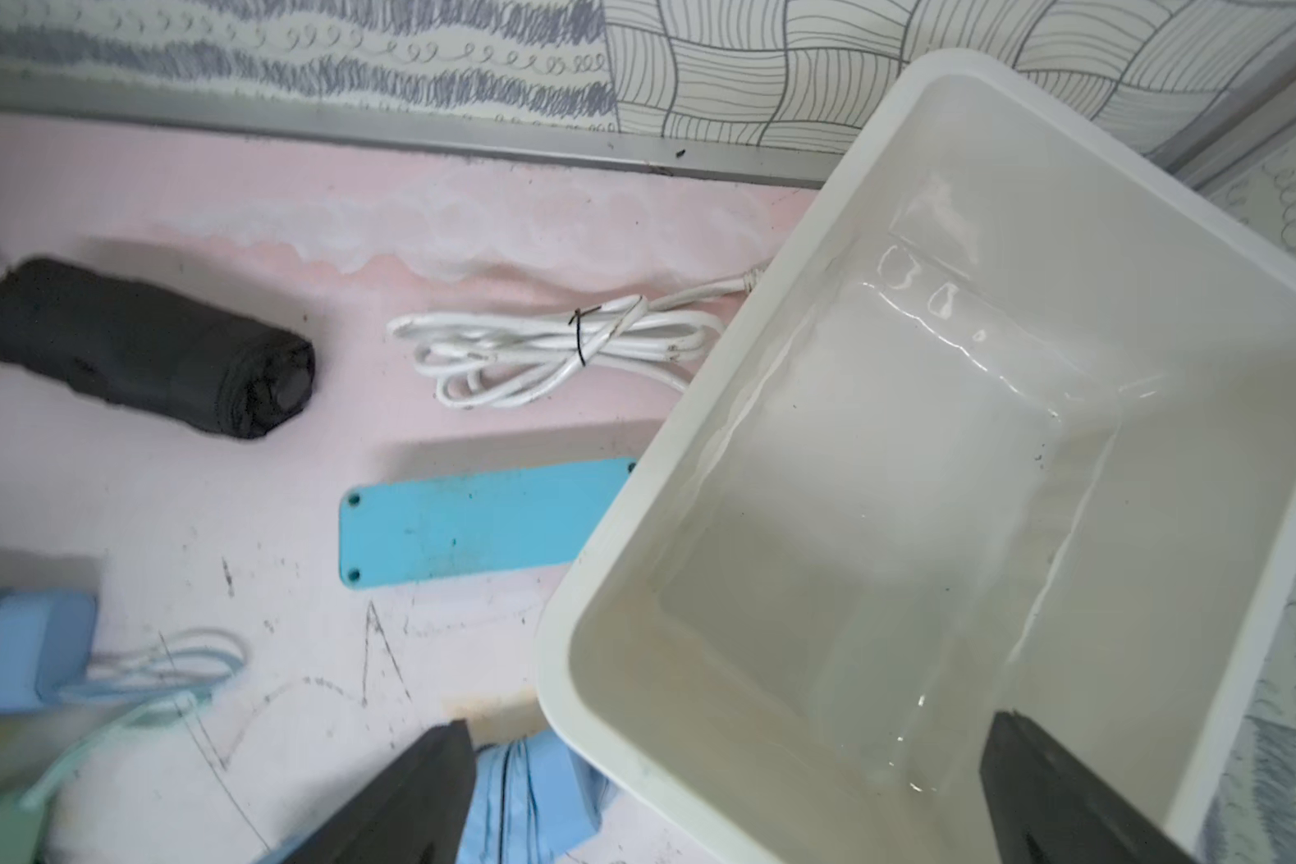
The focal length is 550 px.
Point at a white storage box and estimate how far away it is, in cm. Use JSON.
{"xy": [973, 491], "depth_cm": 34.7}
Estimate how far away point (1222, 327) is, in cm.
24.9
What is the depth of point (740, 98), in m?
0.357
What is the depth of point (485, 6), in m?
0.302
